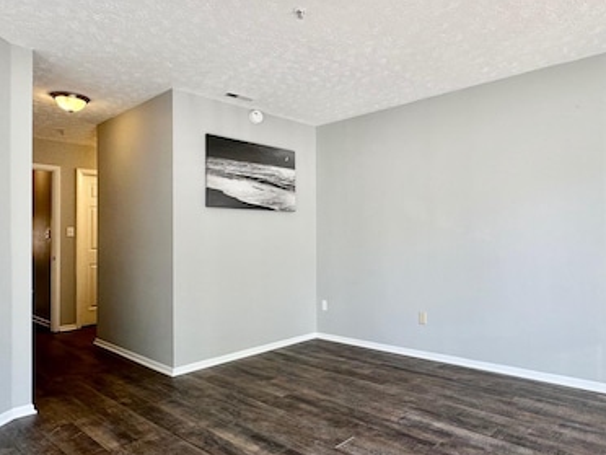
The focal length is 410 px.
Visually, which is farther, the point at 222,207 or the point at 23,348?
the point at 222,207

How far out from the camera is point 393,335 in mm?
4225

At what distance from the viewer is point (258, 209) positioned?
4508 mm

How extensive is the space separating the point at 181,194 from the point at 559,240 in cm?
324

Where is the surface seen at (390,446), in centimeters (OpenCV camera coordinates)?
(52, 125, 231)

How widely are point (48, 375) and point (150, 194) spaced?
1.78 m

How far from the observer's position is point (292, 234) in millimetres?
4822

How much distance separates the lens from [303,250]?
494 cm

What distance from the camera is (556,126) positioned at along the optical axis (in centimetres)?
301

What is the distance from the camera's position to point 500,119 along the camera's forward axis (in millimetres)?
3359

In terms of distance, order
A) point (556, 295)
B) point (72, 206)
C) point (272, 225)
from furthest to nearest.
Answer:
point (72, 206)
point (272, 225)
point (556, 295)

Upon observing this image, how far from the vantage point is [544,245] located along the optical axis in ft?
10.1

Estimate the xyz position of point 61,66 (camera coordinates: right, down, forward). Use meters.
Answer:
(-1.75, -1.21, 3.52)

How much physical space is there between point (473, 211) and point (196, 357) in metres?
2.85

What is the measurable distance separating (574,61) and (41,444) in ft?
14.4

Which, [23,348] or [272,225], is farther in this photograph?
[272,225]

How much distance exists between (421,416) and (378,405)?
13.5 inches

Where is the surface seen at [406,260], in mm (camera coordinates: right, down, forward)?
(1085, 331, 4102)

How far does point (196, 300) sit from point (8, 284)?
1328mm

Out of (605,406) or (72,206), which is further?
(72,206)

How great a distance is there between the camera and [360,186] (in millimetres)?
4569

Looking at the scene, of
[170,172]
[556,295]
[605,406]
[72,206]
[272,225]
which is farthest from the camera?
[72,206]

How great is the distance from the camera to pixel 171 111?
3.92 meters
